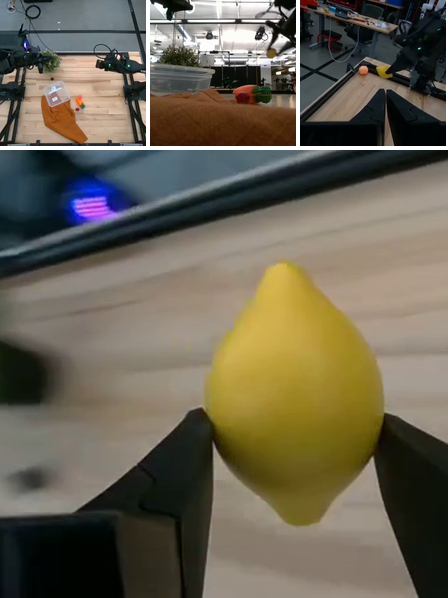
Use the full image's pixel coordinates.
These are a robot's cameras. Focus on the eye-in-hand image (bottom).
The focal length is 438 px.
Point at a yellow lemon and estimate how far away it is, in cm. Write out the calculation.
Location: (294, 390)
Edges: (226, 333), (366, 463)
Span in pixels = √((366 − 226)² + (463 − 333)²) = 191 px
Actual span ≈ 4.4 cm
Distance = focal length × actual span ÷ span in pixels = 438 × 4.4 ÷ 191 = 10.1 cm
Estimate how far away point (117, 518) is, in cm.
3.8
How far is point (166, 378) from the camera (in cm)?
38.2
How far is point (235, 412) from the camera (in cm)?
9.6
